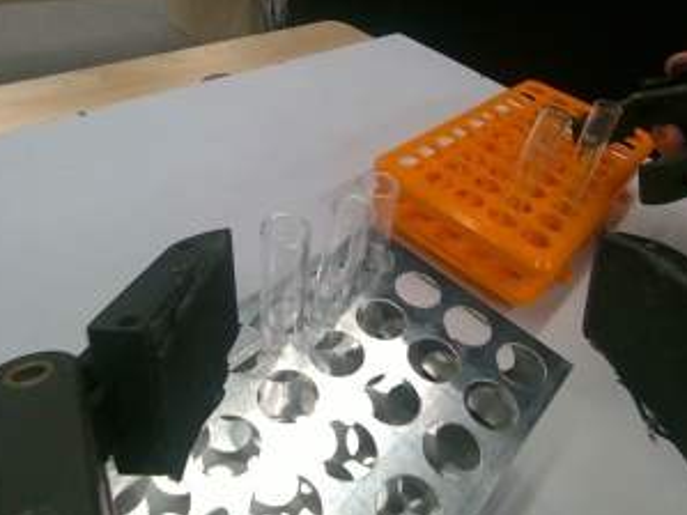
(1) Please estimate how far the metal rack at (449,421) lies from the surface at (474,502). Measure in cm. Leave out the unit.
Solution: 2.4
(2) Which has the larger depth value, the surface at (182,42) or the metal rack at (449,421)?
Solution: surface at (182,42)
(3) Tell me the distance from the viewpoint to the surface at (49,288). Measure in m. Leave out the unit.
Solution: 0.254
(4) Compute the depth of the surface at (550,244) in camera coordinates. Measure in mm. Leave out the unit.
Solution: 276
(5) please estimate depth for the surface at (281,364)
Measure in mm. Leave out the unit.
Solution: 160
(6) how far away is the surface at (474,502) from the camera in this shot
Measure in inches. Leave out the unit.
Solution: 5.5
